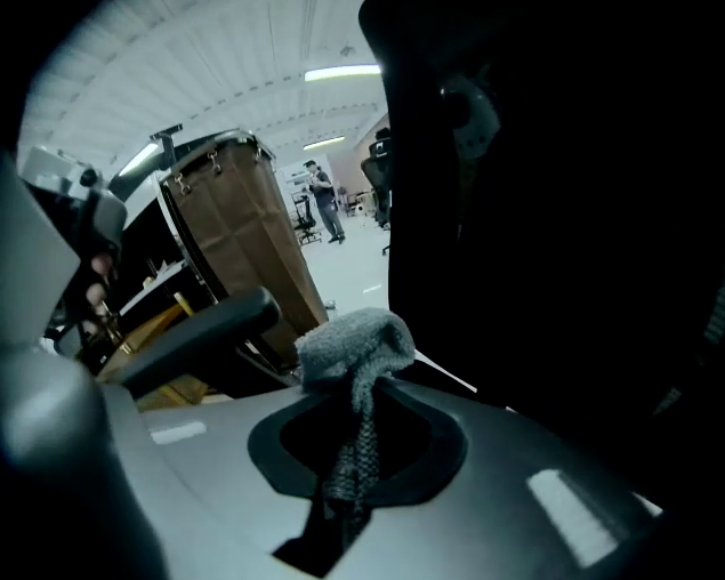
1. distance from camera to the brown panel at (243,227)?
19 inches
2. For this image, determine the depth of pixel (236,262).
20 inches
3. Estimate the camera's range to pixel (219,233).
18 inches
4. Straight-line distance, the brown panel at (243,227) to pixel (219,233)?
3 inches
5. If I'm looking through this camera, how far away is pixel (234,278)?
21 inches
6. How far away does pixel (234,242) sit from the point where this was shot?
19 inches
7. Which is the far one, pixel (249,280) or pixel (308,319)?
Pixel (308,319)
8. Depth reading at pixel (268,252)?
21 inches
